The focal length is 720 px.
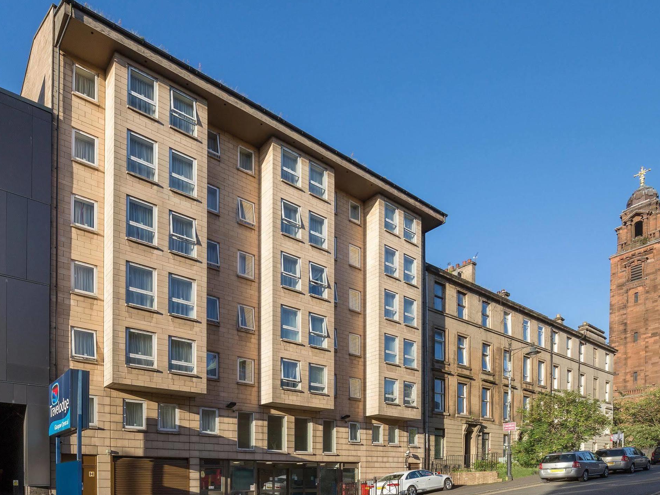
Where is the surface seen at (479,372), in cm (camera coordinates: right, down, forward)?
(1042, 872, 5039)

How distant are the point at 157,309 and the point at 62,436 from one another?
25.8 ft

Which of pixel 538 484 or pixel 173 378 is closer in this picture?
pixel 173 378

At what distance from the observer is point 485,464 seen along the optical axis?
45678 millimetres

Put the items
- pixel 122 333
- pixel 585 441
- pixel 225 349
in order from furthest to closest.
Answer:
pixel 585 441 → pixel 225 349 → pixel 122 333

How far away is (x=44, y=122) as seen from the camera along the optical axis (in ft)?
90.2

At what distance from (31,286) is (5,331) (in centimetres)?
188

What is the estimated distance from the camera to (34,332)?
2560 centimetres

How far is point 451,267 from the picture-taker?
56634 mm

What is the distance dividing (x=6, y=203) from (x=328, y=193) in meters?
17.2

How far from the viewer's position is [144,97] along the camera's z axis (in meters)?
30.6

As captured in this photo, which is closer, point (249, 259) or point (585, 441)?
point (249, 259)

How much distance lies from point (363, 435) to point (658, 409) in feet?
146

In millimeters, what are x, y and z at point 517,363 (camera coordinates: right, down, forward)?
(14271, 8787, 55098)

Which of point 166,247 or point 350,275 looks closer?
point 166,247

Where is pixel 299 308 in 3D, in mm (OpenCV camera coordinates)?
(-1499, 2972, 35466)

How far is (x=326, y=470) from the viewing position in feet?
120

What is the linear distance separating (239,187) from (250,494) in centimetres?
1434

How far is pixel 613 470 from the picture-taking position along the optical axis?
4127 cm

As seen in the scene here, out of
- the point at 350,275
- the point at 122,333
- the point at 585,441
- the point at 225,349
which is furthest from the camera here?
the point at 585,441

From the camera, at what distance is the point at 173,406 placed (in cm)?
2984

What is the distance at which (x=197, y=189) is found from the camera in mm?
31771

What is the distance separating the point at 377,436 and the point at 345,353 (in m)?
5.11
